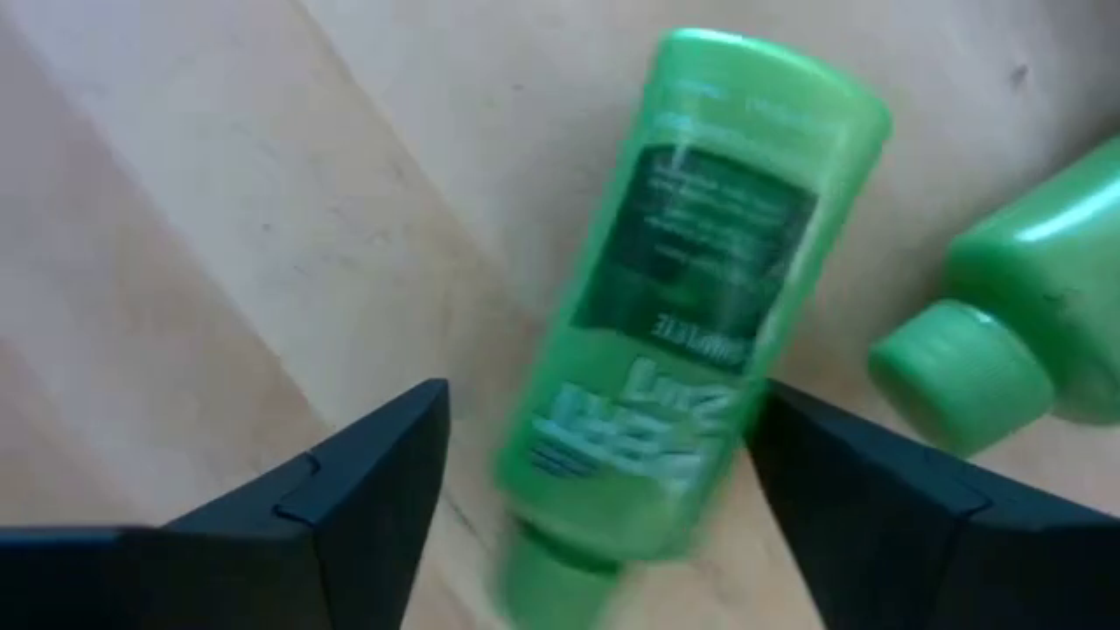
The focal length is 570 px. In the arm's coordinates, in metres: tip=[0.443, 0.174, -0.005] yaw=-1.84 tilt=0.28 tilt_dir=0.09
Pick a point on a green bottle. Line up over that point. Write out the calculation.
Green bottle: at (692, 298)
Spot straight below the gripper: (614, 412)
Error right in the picture ≈ 0.010 m
Error up in the picture ≈ 0.024 m
Picture right, in the arm's axes = (cos(yaw), sin(yaw)) = (cos(-1.84), sin(-1.84)) = (-0.266, -0.964)
Picture up, in the arm's axes = (-sin(yaw), cos(yaw)) = (0.964, -0.266)
Move = error right × picture right + error up × picture up = 0.010 × (-0.266, -0.964) + 0.024 × (0.964, -0.266) = (0.020, -0.016) m
Target = tip + move = (0.443, 0.174) + (0.020, -0.016) = (0.463, 0.158) m
Length of the move = √(0.020² + (-0.016)²) = 0.026 m
Already lined up (within 0.02 m)? 0.026 ≥ 0.02, so no
